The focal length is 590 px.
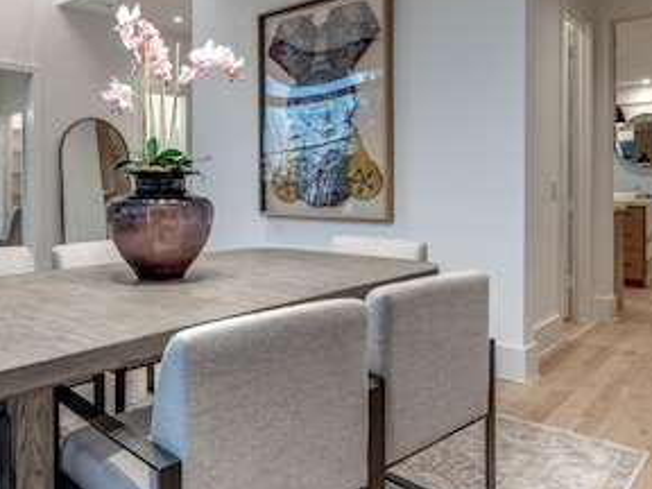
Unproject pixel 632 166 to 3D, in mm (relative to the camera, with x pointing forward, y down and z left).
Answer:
(10438, -1354, -4984)

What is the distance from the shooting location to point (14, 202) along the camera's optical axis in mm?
7395

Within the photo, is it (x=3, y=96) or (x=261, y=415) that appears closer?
(x=261, y=415)

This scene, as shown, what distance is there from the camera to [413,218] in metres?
3.37

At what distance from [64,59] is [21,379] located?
5.44m

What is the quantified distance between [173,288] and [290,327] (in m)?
0.70

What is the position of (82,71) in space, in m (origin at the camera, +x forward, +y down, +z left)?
(5.67, -1.79, 2.53)

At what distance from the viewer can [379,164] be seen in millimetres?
3408

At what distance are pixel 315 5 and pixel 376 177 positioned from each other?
3.84 ft

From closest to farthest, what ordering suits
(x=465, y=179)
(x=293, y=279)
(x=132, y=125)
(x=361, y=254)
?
(x=293, y=279) < (x=361, y=254) < (x=465, y=179) < (x=132, y=125)

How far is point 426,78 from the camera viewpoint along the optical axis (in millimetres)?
3229

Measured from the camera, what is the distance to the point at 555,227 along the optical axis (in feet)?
12.2

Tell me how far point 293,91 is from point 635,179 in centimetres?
859

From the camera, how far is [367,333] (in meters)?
1.36

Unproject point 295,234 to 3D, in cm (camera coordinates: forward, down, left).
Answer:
(393, -8, 23)

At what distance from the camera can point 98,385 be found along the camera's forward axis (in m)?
2.31

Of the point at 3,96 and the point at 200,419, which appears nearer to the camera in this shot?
the point at 200,419

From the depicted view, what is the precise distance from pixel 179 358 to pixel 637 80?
10.5 metres

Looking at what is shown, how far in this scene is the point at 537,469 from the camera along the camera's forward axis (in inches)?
89.0

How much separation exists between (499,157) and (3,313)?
244 centimetres

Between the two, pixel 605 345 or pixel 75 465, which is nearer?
pixel 75 465

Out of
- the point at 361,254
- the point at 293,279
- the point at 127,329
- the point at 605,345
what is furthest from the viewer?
the point at 605,345

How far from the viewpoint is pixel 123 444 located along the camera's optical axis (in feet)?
3.33
